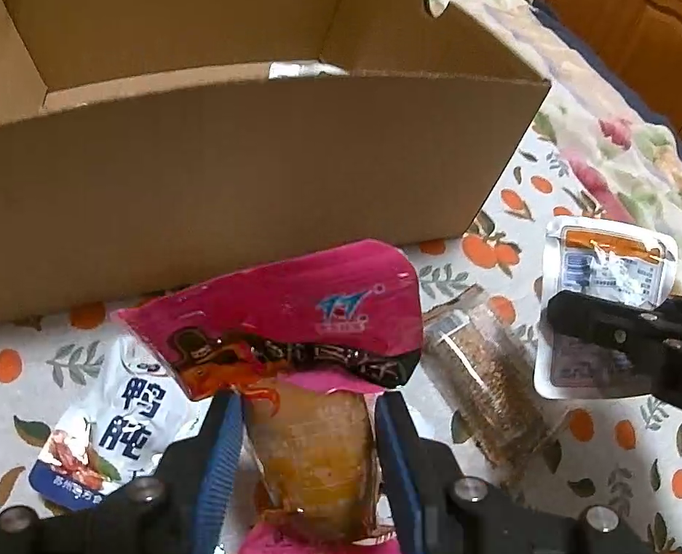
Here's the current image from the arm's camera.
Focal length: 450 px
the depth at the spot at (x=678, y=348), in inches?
4.3 in

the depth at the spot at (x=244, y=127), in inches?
6.0 in

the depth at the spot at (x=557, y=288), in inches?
7.4 in

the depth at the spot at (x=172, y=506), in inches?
2.8 in

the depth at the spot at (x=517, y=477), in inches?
8.0 in

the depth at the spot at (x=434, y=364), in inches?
9.0 in

